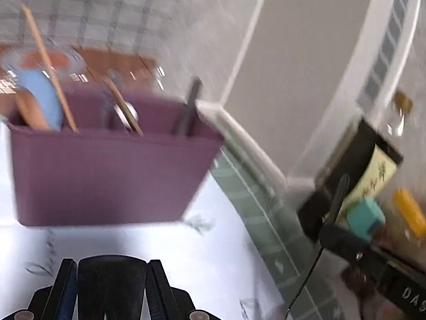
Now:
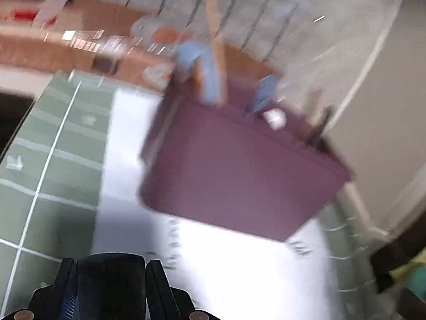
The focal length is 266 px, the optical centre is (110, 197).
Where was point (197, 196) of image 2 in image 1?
[60, 205]
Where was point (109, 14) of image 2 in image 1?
out of view
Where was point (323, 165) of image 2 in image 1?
[174, 142]
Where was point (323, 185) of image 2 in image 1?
[187, 160]
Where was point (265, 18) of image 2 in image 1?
[124, 12]
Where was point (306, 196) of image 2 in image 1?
[173, 175]
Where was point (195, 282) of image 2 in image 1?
hidden
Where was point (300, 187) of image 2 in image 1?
[160, 169]
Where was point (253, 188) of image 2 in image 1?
[109, 185]
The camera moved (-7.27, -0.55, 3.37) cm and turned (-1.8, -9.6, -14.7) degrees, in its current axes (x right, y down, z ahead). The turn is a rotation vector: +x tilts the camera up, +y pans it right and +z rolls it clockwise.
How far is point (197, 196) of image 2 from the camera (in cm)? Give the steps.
In image 1: (60, 205)
Lens distortion: small
Corrected for the turn = (60, 205) rotated by (1.8, 9.6, 14.7) degrees = (105, 190)
Disparity in x = 105 - 197 = -92 px
Pixels from centre = 105 - 110 = -5 px
Depth = (focal length * move right - pixels from centre * move ahead) / disparity = (266 * (-7.27) - (-5) * 3.37) / (-92) = (-1933.82 - (-16.85)) / (-92) = -1916.97 / (-92) = 20.8 cm
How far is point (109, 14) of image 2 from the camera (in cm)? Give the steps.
In image 1: out of view, so can't triangulate
Estimated depth: about 27.2 cm
